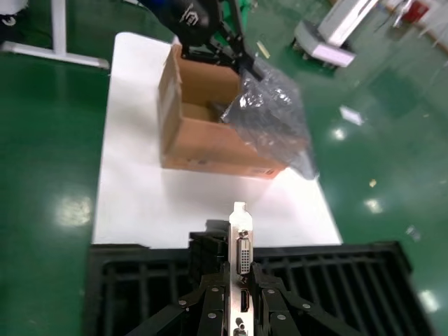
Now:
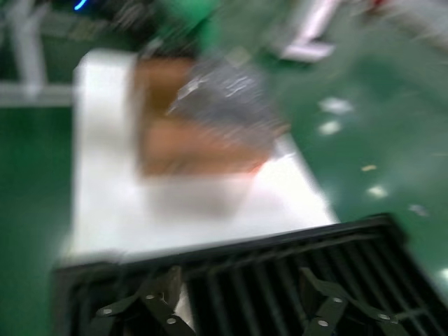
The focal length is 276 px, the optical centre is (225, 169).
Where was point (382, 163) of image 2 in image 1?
[385, 180]
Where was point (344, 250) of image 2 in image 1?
[350, 269]
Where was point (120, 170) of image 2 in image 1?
[144, 156]
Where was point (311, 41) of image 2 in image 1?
[337, 48]
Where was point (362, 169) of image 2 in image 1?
[365, 183]
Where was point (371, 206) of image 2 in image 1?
[367, 220]
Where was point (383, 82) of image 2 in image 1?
[400, 99]
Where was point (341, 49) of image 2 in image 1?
[363, 59]
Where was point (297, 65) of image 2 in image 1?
[317, 69]
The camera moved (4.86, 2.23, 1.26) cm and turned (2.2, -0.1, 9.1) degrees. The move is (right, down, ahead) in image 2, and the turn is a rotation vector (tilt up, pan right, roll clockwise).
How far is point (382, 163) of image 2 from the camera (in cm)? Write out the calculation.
In image 1: (385, 180)
Lens distortion: small
Corrected for the turn = (385, 180) rotated by (-2.2, 0.1, -9.1) degrees = (386, 165)
Parallax in x = 386 - 382 = 4 px, too small to triangulate
Estimated depth ~ 238.9 cm
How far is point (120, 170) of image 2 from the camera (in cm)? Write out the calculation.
In image 1: (144, 156)
Lens distortion: small
Corrected for the turn = (144, 156) rotated by (-2.2, 0.1, -9.1) degrees = (144, 179)
Parallax in x = 144 - 120 = 24 px
Pixels from centre = 144 - 225 = -81 px
Depth = (focal length * move right - pixels from centre * move ahead) / parallax = (276 * 4.86 - (-81) * 1.26) / 24 = (1341.36 - (-102.06)) / 24 = 1443.42 / 24 = 60.1 cm
